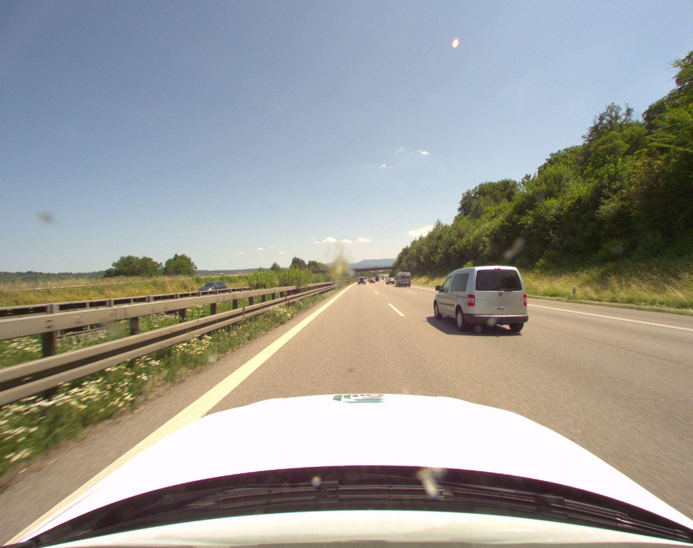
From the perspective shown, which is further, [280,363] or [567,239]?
[567,239]

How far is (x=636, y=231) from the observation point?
23888 millimetres

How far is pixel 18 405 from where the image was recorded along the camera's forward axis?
3034mm

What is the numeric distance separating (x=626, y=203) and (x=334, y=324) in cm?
2663

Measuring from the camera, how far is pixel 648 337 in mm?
7436

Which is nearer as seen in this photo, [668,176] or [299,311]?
[299,311]

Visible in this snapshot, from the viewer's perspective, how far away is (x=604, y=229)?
85.2 ft

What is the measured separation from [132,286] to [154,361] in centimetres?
4052

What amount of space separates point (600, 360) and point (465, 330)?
347 cm

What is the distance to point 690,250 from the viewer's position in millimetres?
18549

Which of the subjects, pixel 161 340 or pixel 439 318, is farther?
pixel 439 318

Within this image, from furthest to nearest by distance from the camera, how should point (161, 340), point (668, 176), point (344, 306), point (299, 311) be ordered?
point (668, 176) > point (344, 306) > point (299, 311) > point (161, 340)

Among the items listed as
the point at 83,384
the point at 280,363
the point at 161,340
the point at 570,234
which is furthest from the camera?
the point at 570,234

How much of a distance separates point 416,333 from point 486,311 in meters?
1.93

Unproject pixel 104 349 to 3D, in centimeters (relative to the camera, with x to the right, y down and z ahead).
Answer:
(-296, 92, 391)

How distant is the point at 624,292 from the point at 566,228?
54.2 ft

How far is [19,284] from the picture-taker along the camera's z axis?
26.0 m

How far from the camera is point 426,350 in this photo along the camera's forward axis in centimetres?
633

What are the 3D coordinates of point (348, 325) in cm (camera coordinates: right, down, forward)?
(9, 163, 1001)

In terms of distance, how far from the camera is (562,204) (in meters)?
32.7

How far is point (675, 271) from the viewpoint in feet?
56.0

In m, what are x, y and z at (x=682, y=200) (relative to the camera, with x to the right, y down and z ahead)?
(22.08, -4.73, 20.03)

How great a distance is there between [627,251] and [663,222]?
9.48 ft
